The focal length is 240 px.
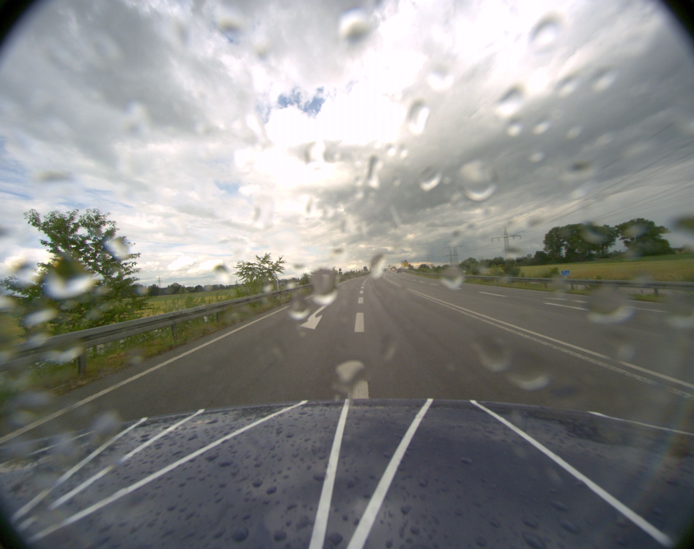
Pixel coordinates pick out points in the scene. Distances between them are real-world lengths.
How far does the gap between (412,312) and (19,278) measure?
1514cm

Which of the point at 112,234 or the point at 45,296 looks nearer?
the point at 45,296

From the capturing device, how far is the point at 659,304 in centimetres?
945

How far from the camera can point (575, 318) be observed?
25.0 ft

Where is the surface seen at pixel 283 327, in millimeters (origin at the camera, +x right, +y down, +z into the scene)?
(-2058, 1606, 7719)

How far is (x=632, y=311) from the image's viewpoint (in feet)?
27.6

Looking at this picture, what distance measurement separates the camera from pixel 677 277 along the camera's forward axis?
25854 mm

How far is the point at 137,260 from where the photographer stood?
39.2ft

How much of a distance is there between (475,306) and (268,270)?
83.5ft

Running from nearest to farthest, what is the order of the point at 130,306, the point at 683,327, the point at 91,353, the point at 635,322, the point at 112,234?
the point at 91,353
the point at 683,327
the point at 635,322
the point at 112,234
the point at 130,306

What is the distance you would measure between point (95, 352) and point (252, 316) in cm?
613

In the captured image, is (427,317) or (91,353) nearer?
(91,353)

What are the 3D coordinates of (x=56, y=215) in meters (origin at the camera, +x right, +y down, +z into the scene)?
(-12.19, -2.57, 10.17)

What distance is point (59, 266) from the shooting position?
10.6m

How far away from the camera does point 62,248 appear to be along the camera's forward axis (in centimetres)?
962

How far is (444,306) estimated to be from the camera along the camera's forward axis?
1095 centimetres

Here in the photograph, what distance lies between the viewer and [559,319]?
7.48 m

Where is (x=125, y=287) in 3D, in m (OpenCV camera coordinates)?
(-9.61, 0.44, 10.50)

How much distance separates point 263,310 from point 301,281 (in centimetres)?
4104

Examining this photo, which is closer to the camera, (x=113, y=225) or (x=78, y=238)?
(x=78, y=238)

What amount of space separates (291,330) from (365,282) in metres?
29.5

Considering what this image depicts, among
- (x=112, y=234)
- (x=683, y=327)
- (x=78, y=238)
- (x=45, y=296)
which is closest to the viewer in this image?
(x=683, y=327)

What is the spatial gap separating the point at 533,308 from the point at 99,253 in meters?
18.2
